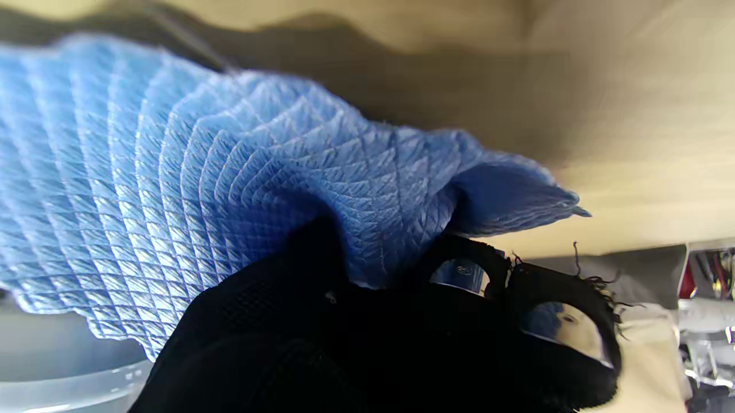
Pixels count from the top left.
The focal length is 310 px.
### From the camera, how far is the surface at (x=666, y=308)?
51.4 centimetres

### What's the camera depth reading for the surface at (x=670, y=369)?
49.2 centimetres

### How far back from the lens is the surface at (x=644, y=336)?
51.6 centimetres

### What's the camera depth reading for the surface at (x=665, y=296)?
51.6 centimetres

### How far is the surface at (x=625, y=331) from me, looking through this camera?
52.7 centimetres

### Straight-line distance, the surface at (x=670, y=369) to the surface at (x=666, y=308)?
9.5 centimetres

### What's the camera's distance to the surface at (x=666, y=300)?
51.4 centimetres

